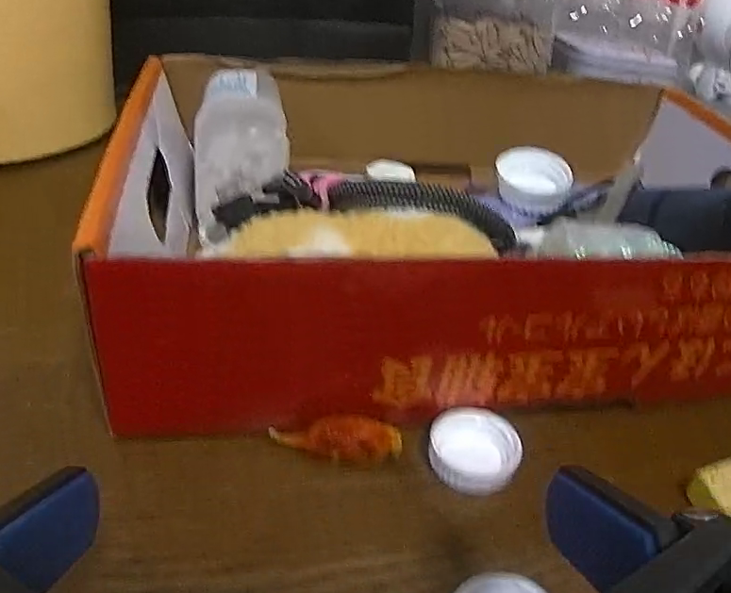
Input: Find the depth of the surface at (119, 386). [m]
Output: 0.207 m
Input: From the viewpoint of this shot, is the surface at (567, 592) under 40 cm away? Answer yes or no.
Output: yes
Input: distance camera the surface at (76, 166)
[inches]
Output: 16.0 in
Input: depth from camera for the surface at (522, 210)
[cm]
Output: 36.5 cm
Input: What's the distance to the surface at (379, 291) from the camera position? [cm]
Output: 20.0 cm
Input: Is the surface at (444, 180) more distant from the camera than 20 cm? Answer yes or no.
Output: yes
